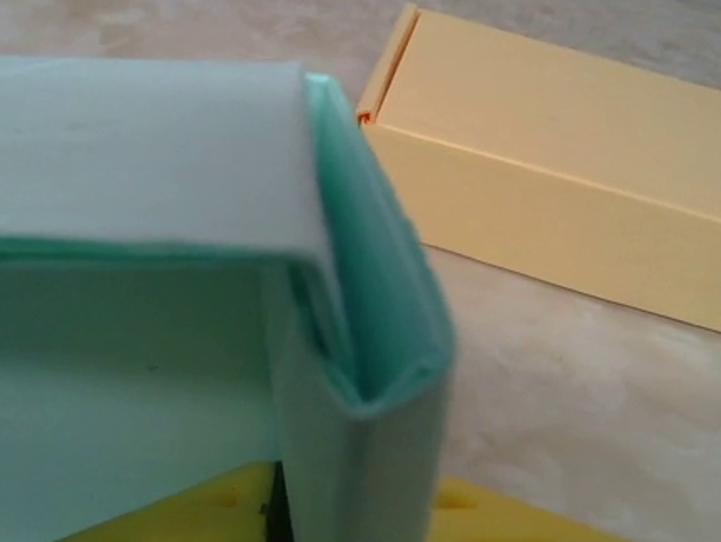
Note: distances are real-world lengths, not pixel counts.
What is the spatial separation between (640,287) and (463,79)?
95mm

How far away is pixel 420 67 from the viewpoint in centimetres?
23.8

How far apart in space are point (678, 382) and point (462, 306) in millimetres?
71

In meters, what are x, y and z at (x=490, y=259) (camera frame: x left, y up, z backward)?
(-0.045, 0.004, -0.229)

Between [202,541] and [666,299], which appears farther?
[666,299]

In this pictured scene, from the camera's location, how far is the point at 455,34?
0.266m

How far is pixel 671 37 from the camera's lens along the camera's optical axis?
1.406 feet

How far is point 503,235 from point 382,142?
0.170 feet

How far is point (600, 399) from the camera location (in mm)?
198

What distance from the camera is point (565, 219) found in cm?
21.2

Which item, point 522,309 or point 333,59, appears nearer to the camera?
point 522,309

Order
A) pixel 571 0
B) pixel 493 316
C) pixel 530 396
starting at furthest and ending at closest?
1. pixel 571 0
2. pixel 493 316
3. pixel 530 396

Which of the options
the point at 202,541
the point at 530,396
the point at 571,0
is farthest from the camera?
the point at 571,0

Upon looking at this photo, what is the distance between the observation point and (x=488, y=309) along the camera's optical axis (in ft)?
0.708

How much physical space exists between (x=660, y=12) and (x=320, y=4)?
0.836 ft

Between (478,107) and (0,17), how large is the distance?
221 millimetres

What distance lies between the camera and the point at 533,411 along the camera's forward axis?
190 millimetres

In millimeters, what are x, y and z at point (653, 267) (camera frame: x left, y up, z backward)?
(-96, 1, -216)

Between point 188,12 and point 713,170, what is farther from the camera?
point 188,12

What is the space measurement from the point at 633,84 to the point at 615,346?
0.365 ft

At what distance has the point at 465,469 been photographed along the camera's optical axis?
17.2cm

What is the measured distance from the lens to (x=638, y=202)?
0.203 metres

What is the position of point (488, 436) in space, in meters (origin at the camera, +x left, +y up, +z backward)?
(-0.035, -0.045, -0.181)
